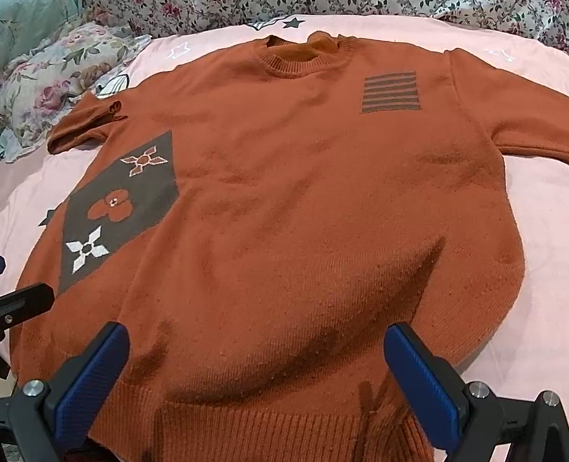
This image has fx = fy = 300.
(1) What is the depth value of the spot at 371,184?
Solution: 9.4 inches, roughly.
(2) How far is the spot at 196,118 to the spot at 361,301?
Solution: 12.8 inches
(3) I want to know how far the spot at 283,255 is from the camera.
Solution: The camera is 8.2 inches from the spot at 283,255.
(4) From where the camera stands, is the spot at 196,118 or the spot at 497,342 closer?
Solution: The spot at 497,342.
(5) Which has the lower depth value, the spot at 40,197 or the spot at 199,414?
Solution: The spot at 199,414 is in front.
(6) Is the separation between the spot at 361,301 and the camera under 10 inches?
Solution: yes
